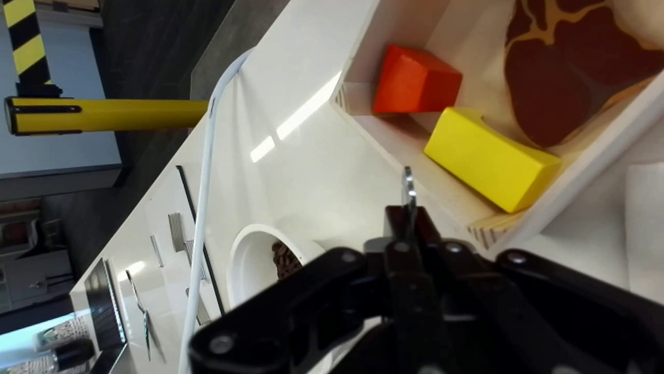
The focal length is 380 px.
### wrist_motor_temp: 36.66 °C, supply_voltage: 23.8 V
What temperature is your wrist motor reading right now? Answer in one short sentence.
My wrist motor is reading 36.66 °C.

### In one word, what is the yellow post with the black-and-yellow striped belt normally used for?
Barrier

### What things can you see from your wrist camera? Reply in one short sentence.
I can see an open box with coloured blocks and a brown item in it, a white round container, a white cable, some tools on a white table, and a yellow post.

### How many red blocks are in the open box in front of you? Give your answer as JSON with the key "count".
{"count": 1}

### How much distance separates the camera from the spot at pixel (308, 143) (millimeters)? Format: JSON
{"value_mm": 350}

### What's the length of the vector from the spot at pixel (308, 143) to the white bowl at (240, 255) (millimeters)? Format: JSON
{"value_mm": 119}

### Need depth of the spot at pixel (373, 159) from the camera. Answer in millimeters. Format: JSON
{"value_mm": 296}

### Depth to the white bowl at (240, 255), please. Answer in millimeters. Format: JSON
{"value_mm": 343}

